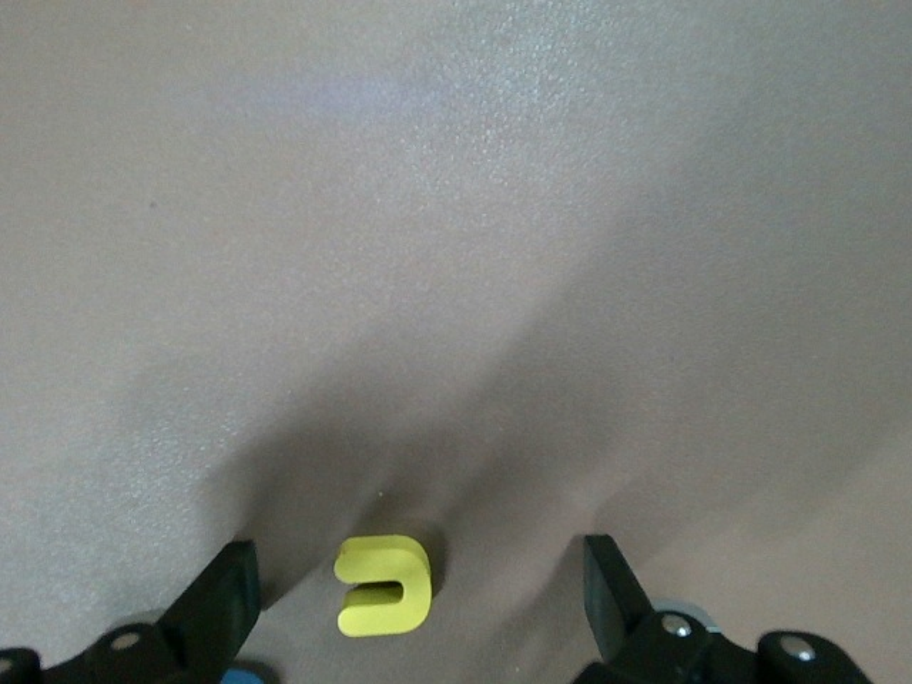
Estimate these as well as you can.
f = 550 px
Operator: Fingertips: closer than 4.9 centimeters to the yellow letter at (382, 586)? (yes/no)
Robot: Yes
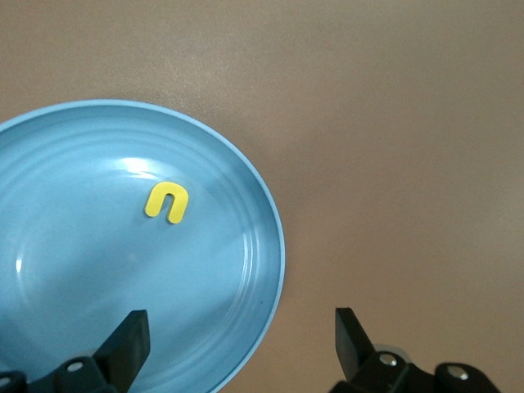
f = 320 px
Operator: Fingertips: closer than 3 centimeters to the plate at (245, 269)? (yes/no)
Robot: No
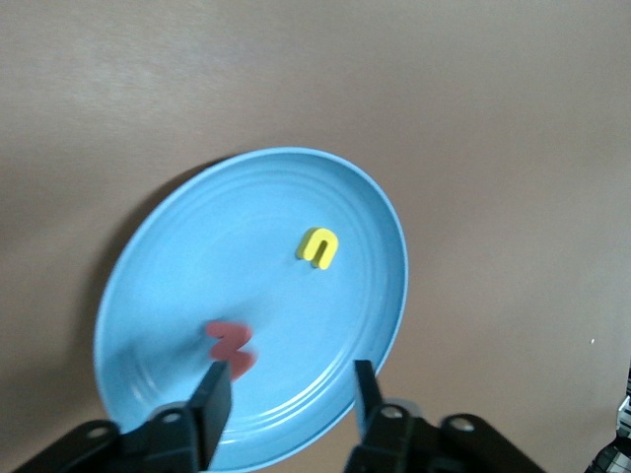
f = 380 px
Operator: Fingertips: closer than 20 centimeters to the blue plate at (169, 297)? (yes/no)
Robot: Yes
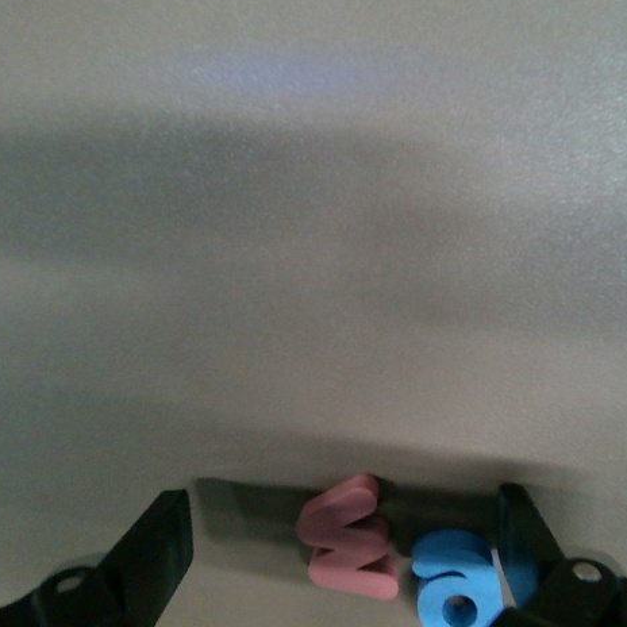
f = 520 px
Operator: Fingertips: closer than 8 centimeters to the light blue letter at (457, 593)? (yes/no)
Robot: Yes
